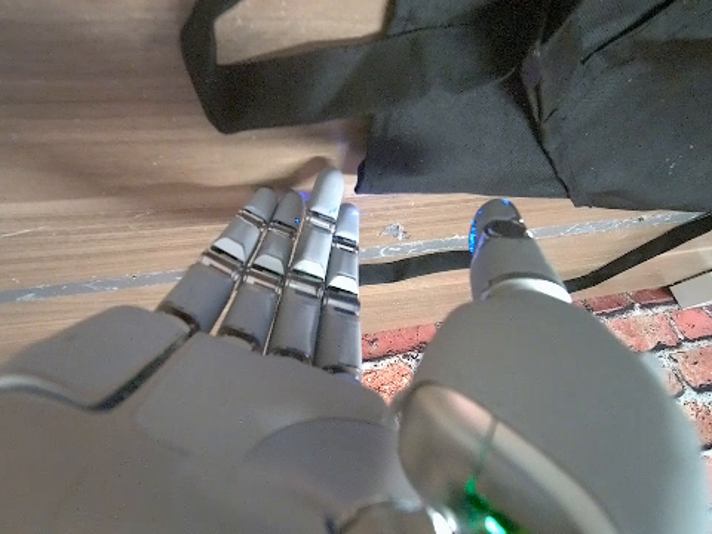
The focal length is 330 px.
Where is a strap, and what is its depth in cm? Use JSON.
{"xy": [349, 80], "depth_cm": 11.6}
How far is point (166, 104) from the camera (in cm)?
11.9
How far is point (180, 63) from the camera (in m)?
0.107
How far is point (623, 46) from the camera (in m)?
0.131
